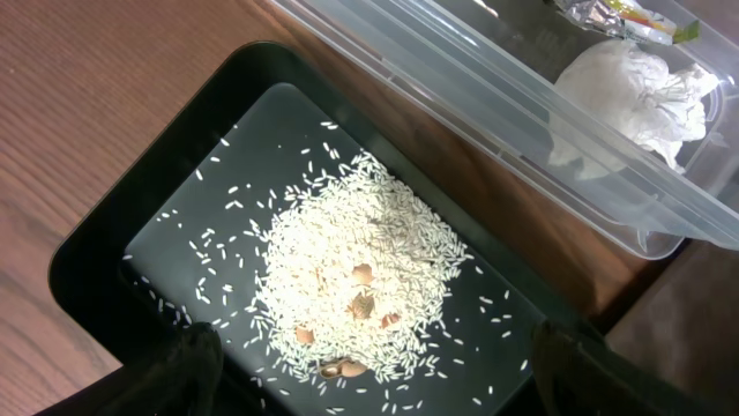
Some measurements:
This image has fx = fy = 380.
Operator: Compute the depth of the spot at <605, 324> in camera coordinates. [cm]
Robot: 24.1
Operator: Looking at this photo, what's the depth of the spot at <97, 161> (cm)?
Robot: 24.2
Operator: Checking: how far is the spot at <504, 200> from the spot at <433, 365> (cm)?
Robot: 11.5
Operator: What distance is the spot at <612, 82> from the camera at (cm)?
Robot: 20.1
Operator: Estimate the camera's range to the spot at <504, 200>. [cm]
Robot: 24.2
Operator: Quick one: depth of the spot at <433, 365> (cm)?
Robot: 24.0
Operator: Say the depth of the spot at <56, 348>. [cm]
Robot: 24.4
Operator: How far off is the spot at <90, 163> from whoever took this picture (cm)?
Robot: 24.2
